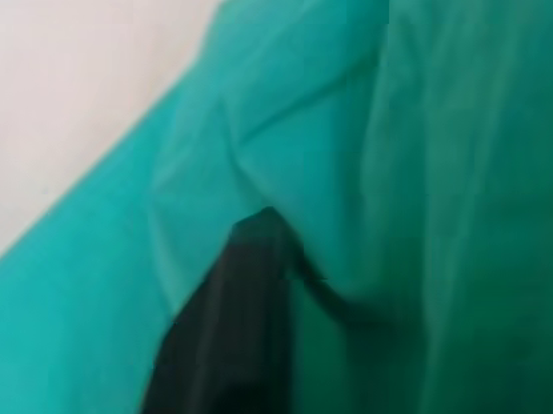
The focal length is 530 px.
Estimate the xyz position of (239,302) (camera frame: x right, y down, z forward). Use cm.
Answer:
(-0.5, 1.3, 7.2)

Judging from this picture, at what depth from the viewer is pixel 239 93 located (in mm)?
108

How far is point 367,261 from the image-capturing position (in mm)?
90

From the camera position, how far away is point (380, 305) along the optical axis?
0.09 metres

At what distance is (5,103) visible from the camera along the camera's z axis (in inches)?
7.48

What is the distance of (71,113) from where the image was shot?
183 millimetres

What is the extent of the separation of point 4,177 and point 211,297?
0.433ft

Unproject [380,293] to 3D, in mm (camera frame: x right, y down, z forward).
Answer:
(17, 14, 87)

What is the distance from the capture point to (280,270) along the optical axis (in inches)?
3.03

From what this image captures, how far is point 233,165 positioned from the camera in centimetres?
10.5

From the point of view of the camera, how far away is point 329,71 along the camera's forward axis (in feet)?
0.34

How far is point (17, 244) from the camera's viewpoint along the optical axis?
14.8 cm

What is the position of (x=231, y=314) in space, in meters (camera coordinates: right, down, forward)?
(-0.006, 0.014, 0.071)
